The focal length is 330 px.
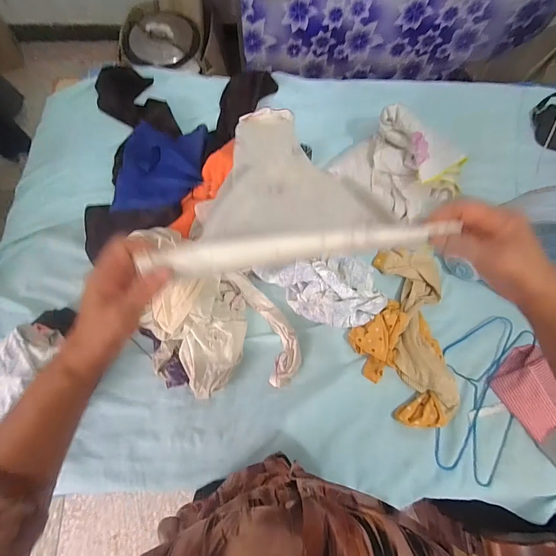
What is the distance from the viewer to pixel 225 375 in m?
0.763

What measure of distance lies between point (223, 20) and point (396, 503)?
6.902 ft

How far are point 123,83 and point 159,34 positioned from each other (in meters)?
0.797

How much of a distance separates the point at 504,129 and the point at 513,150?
109mm

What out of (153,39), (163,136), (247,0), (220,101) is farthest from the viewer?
(153,39)

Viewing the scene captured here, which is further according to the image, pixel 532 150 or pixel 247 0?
pixel 247 0

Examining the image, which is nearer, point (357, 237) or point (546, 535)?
point (357, 237)

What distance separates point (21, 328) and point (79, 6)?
6.959 feet

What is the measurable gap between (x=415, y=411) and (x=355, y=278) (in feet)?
1.099

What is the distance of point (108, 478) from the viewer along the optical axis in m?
0.731

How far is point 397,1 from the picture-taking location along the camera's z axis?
4.212ft

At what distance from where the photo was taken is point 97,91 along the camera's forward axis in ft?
3.451

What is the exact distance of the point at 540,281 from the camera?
0.280 meters

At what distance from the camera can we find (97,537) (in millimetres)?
1151

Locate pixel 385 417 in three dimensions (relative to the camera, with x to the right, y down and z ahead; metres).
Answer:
(0.254, 0.327, 0.778)

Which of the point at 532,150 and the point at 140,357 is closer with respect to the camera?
the point at 140,357

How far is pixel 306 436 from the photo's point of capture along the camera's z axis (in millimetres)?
753

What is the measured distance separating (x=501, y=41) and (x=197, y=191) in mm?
1490

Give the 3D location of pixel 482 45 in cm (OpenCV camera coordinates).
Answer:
(88.4, -100.3, 142.7)

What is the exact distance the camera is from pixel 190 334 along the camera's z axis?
2.535 feet

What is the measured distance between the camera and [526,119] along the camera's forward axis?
3.514 feet

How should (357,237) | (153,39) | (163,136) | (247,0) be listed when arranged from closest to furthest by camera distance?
(357,237), (163,136), (247,0), (153,39)

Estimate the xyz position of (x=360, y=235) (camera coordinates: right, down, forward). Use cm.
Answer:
(7.6, -3.9, 30.6)
